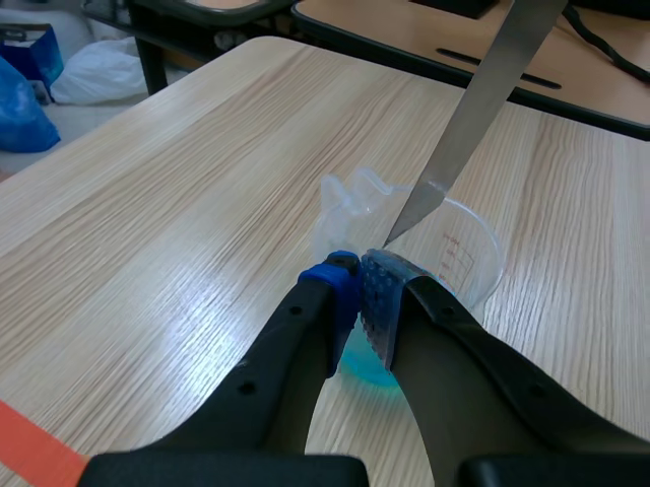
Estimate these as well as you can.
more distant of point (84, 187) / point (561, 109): Point (561, 109)
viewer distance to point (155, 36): 37.3 inches
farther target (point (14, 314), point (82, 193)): Point (82, 193)
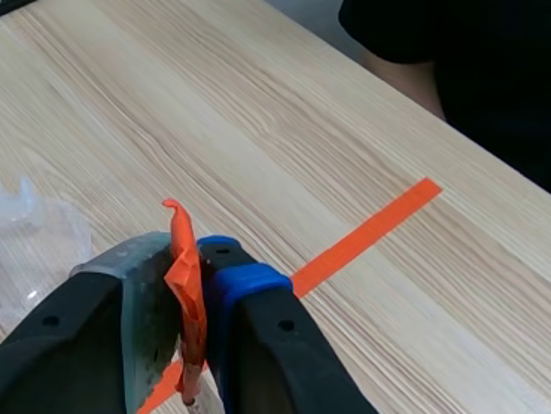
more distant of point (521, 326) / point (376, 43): Point (376, 43)
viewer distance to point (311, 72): 24.3 inches
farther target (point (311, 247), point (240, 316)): Point (311, 247)
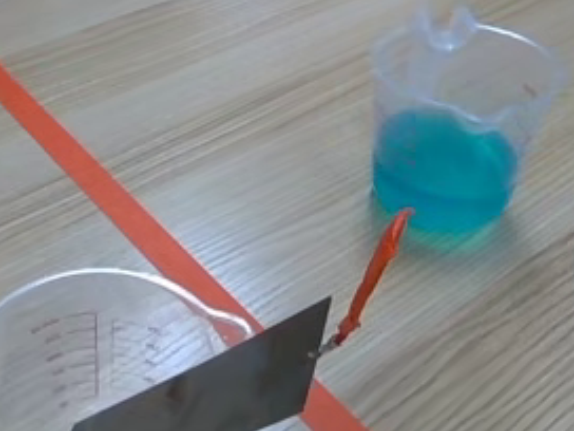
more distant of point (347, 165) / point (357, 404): Point (347, 165)
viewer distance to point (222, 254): 17.2 inches
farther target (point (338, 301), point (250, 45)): Point (250, 45)
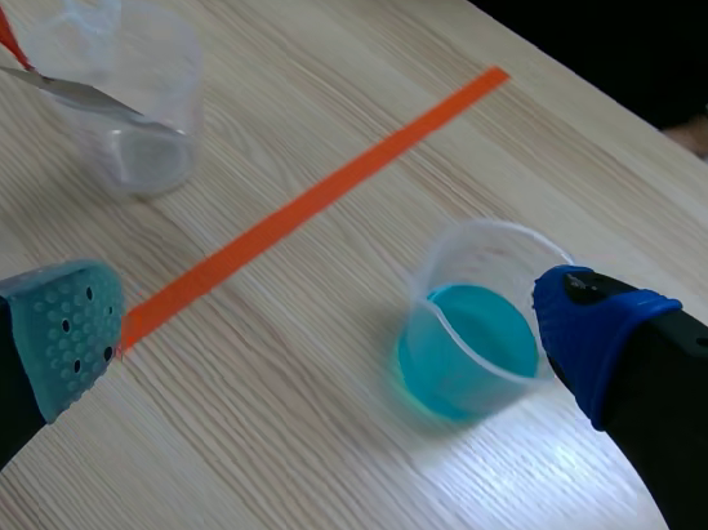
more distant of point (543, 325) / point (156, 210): Point (156, 210)
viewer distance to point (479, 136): 17.0 inches
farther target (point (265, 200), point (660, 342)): Point (265, 200)
